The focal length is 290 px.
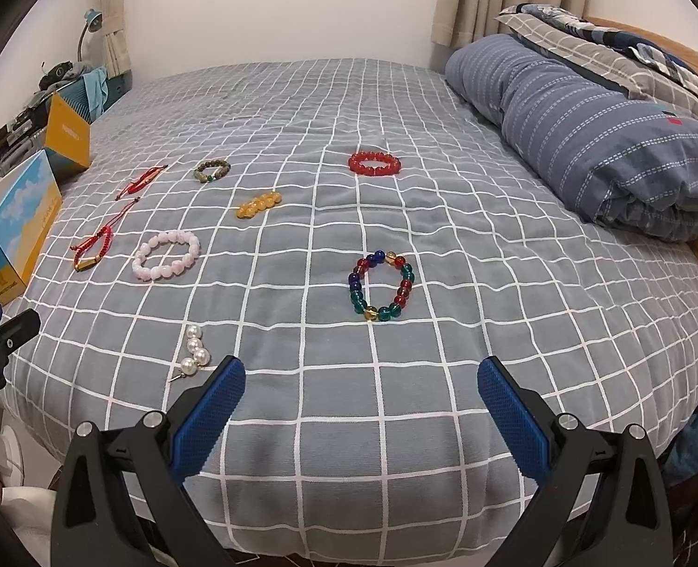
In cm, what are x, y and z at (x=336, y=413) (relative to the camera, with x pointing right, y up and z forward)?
(-0.8, -7.8, 16.1)

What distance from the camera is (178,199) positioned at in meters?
0.298

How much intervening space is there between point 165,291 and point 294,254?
122 mm

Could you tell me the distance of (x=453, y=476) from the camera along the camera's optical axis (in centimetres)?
13.4

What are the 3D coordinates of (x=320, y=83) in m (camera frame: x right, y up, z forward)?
(-0.103, 0.649, 0.767)

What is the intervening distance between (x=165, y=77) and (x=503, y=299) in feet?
5.072

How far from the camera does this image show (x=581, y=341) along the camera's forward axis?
189 mm

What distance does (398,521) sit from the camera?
119mm

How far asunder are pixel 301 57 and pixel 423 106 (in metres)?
0.650

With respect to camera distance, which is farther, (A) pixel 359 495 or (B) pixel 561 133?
(B) pixel 561 133

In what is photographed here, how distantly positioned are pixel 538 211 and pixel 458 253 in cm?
16.2

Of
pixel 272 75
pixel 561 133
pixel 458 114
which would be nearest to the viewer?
pixel 561 133

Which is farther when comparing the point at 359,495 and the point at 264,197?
the point at 264,197

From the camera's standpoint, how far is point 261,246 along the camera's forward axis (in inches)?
10.05

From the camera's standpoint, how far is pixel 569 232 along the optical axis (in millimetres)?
281

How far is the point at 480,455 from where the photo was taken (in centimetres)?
14.1

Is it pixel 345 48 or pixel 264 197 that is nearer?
pixel 264 197

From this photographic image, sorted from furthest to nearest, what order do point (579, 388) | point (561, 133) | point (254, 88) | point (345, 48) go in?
1. point (345, 48)
2. point (254, 88)
3. point (561, 133)
4. point (579, 388)

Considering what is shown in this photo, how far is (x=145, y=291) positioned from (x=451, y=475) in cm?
27.5

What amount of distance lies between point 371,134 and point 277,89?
0.500m

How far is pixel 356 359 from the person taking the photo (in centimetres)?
18.7

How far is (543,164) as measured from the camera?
1.208 feet

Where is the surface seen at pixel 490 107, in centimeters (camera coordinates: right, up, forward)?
(36.2, 46.2, 57.9)
